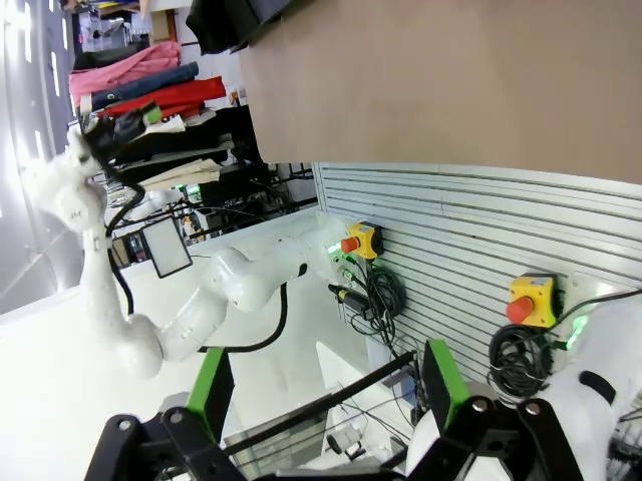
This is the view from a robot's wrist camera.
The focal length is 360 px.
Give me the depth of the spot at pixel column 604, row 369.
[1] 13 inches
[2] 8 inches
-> 1
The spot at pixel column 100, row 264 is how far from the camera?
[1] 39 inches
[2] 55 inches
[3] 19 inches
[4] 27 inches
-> 4
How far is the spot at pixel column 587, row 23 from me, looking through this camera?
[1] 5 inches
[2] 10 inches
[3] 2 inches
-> 2
